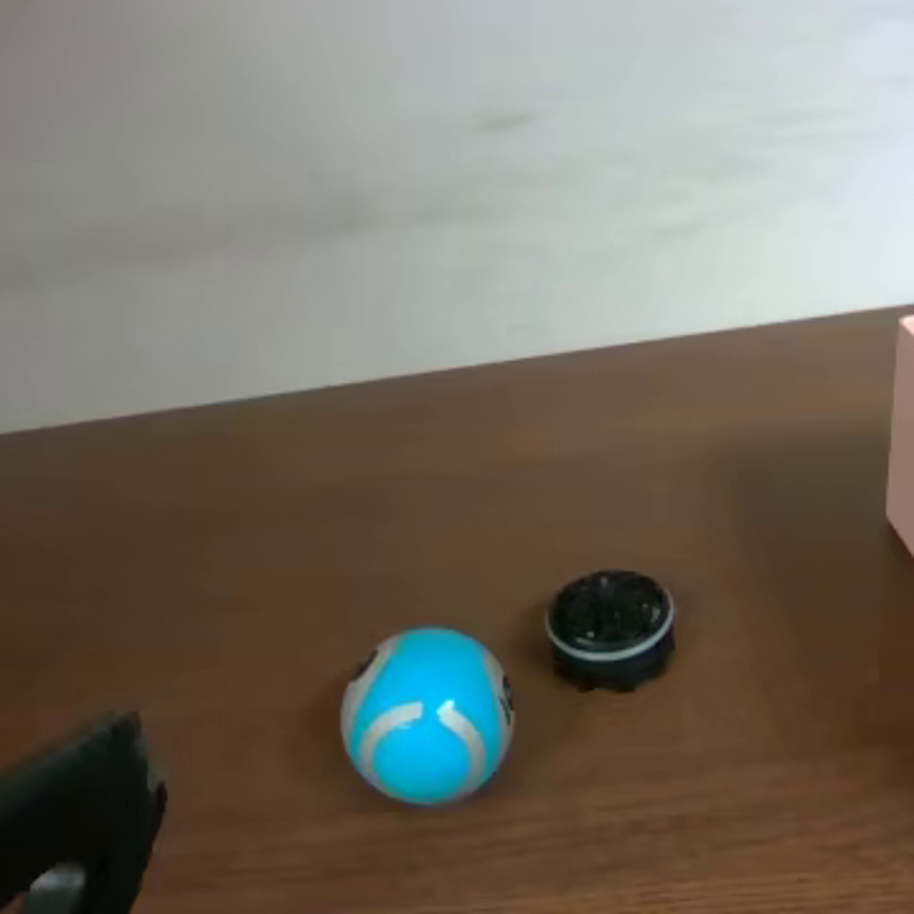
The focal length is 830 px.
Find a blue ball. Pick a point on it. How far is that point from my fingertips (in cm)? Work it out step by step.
Where the fingertips would meet: pixel (546, 749), depth ≈ 9.5 cm
Blue ball: pixel (427, 712), depth ≈ 27.0 cm
Ahead = object depth - fingertip depth = 27.0 - 9.5 = 17.5 cm
Right of the fingertips ≈ -4.1 cm
Down from the fingertips ≈ 4.9 cm
Total distance = sqrt(ahead^2 + right^2 + down^2) = sqrt(17.5^2 + (-4.1)^2 + 4.9^2) = 18.6 cm
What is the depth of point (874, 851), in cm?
25.7
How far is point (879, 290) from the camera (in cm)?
60.6
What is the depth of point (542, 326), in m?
0.62
